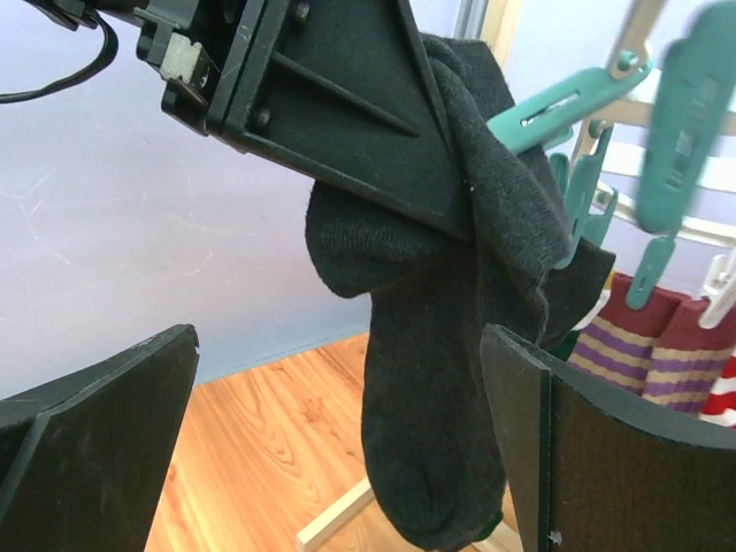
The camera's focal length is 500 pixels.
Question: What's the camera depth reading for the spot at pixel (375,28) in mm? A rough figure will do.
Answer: 139

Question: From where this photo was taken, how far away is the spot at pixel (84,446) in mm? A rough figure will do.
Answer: 88

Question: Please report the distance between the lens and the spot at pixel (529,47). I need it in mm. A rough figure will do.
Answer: 599

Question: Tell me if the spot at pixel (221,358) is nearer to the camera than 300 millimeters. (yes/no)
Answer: no

